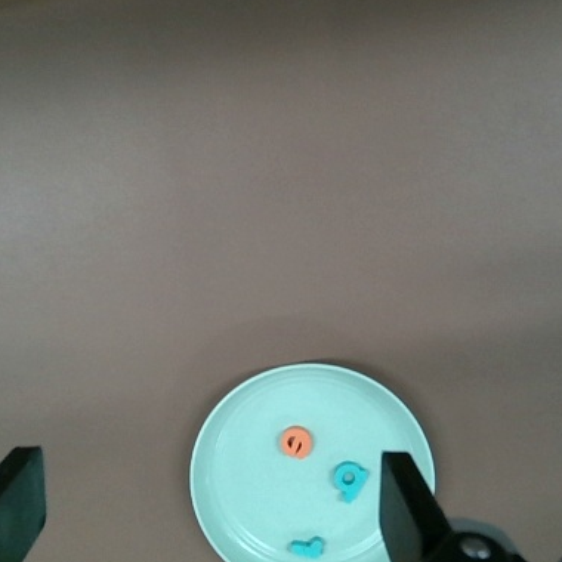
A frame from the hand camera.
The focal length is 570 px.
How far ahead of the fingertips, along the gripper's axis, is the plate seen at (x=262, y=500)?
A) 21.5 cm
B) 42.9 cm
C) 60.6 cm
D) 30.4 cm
D
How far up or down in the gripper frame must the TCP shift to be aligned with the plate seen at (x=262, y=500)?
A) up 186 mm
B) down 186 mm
B
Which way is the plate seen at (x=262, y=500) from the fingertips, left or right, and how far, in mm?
Right 20 mm
